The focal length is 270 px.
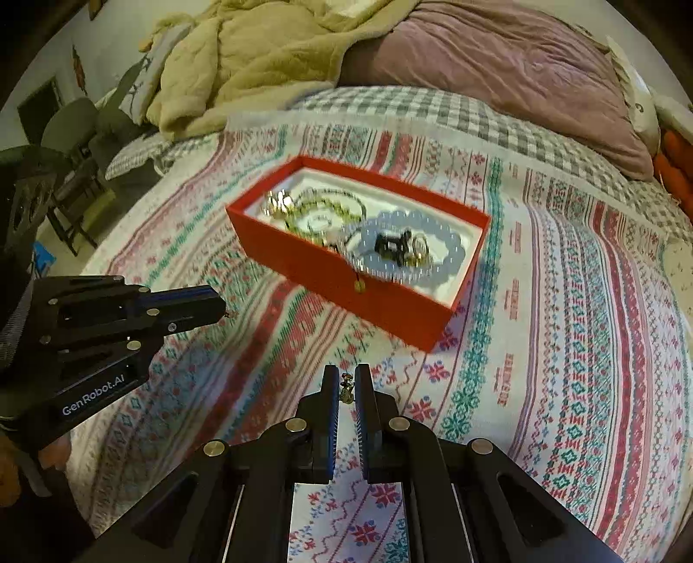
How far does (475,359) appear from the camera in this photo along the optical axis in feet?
0.530

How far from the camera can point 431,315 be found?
0.446 ft

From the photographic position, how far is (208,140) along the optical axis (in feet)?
1.355

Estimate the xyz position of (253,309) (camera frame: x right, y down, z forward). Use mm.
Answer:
(-71, 3, 193)

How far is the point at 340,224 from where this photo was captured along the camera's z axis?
0.619ft

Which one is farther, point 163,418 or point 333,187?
point 333,187

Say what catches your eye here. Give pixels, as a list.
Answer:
- small dangling gold earring [346, 387]

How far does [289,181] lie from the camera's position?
218 mm

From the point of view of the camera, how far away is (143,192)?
26.59 inches

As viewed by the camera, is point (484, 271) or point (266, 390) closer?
point (266, 390)

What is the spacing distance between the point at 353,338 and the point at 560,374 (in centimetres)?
15.5

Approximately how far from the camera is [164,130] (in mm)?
439

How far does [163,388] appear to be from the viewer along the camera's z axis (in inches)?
6.30

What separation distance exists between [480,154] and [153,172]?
0.800 m

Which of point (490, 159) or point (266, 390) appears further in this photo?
point (490, 159)

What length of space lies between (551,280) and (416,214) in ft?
0.444

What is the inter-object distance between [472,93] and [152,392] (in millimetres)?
674

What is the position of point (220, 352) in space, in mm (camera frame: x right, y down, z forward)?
(-93, 35, 177)
